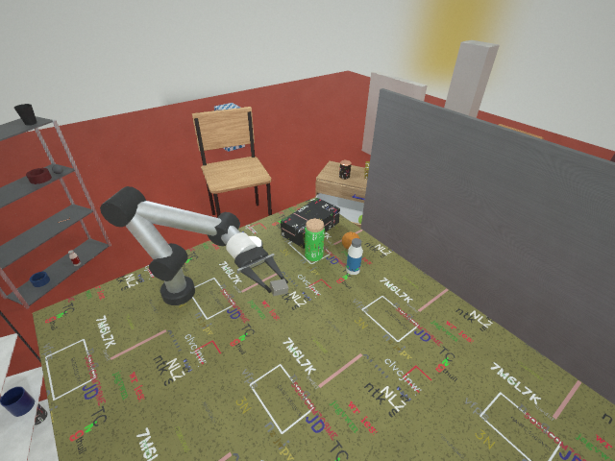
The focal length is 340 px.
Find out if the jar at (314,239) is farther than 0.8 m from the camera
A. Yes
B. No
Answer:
A
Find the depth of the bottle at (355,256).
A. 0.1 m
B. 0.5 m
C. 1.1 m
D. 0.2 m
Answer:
C
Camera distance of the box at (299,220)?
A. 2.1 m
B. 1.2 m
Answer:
B
